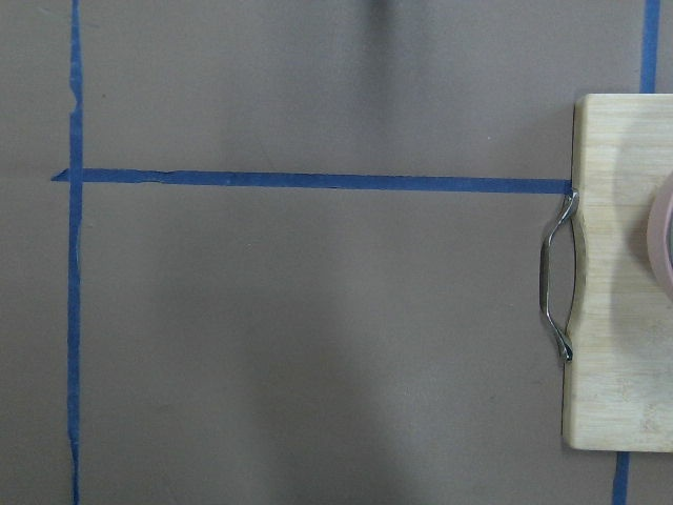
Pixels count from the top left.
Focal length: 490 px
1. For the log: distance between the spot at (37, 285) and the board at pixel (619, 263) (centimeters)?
41.5 centimeters
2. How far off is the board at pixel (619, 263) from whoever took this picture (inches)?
12.7 inches
